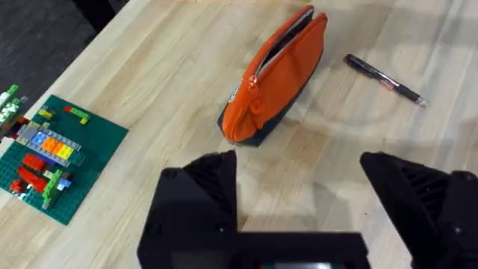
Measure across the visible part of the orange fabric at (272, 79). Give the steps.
Actual span: about 20.7 cm
Endpoints: (231, 139), (317, 16)
Span in the image = sqrt((317 - 231)^2 + (139 - 16)^2) = 150 px
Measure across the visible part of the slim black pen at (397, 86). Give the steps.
Actual span: about 14.4 cm
Endpoints: (345, 57), (427, 104)
Span in the image = sqrt((427 - 345)^2 + (104 - 57)^2) = 95 px
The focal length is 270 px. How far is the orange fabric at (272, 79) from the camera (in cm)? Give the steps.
Distance = focal length * actual span / span in the image = 270 * 20.7 / 150 = 37.3 cm
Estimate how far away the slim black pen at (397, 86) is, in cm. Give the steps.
Distance = focal length * actual span / span in the image = 270 * 14.4 / 95 = 40.9 cm
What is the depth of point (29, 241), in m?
0.380
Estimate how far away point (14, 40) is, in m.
1.660
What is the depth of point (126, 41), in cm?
50.0
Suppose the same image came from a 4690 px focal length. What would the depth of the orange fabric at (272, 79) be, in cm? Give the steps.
Distance = focal length * actual span / span in the image = 4690 * 20.7 / 150 = 647.2 cm
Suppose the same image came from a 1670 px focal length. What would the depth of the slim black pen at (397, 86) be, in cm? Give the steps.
Distance = focal length * actual span / span in the image = 1670 * 14.4 / 95 = 253.1 cm
